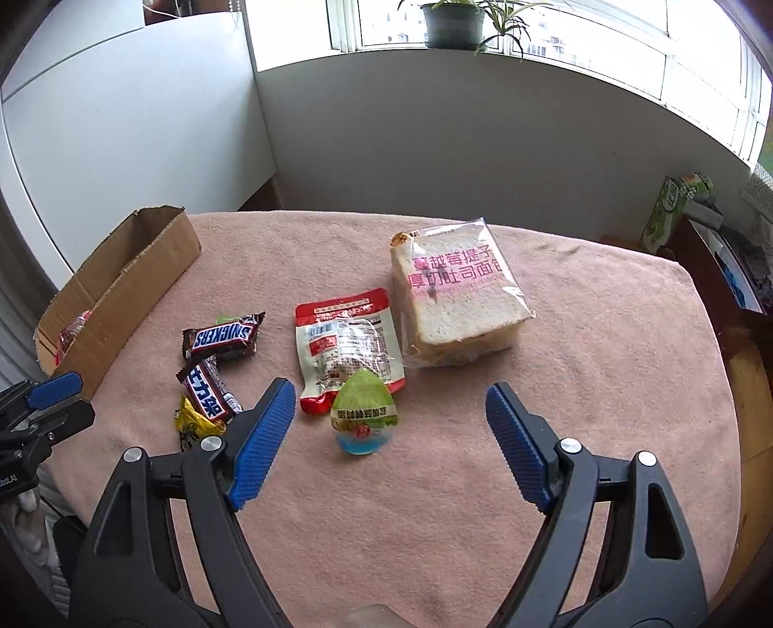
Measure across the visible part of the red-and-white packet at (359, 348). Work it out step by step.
True span ≈ 7.3 cm
Endpoints: (299, 361), (397, 341)
Span in pixels = √((397 - 299)² + (361 - 341)²) = 100 px
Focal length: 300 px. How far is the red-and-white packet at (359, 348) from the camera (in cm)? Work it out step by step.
Distance = focal length · true span / span in pixels = 300 · 7.3 / 100 = 21.9 cm
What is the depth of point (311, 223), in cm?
33.5
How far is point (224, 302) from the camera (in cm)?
26.3
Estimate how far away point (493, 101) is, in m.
0.53
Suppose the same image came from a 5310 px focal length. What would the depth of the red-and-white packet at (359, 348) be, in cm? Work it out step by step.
Distance = focal length · true span / span in pixels = 5310 · 7.3 / 100 = 387.6 cm
